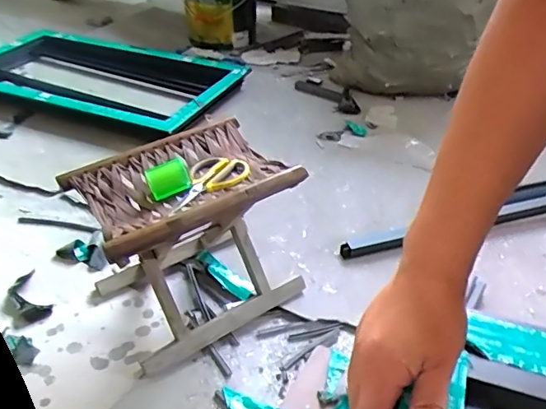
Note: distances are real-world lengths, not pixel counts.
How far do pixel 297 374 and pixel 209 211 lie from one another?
0.309m

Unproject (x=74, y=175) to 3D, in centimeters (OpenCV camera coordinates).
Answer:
(-30.4, -4.4, 77.8)

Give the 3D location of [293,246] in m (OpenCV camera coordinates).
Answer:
(0.043, 0.088, 1.064)

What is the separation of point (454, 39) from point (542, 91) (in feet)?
4.151

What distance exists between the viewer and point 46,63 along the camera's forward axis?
1.750 meters

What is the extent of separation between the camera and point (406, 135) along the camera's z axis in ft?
4.821

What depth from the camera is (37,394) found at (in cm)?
77.2

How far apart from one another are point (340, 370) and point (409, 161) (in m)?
0.718

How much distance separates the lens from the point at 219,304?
93.5cm

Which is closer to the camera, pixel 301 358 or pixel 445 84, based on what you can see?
pixel 301 358

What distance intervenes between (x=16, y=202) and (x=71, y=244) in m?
0.234

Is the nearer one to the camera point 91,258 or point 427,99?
point 91,258

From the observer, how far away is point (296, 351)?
0.853 meters

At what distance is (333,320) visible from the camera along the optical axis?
0.901 m

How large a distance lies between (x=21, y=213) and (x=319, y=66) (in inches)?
44.84

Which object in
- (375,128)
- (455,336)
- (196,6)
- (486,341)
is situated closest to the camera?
(455,336)

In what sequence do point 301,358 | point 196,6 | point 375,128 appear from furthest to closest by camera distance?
point 196,6, point 375,128, point 301,358

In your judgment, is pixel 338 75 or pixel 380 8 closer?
pixel 380 8

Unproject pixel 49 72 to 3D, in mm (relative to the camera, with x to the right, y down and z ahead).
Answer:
(-764, -452, 1732)

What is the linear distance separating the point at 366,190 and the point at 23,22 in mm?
1740

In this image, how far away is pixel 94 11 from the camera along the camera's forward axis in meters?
2.294

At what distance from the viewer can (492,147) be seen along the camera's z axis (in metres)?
0.326

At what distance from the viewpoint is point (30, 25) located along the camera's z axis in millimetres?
2230
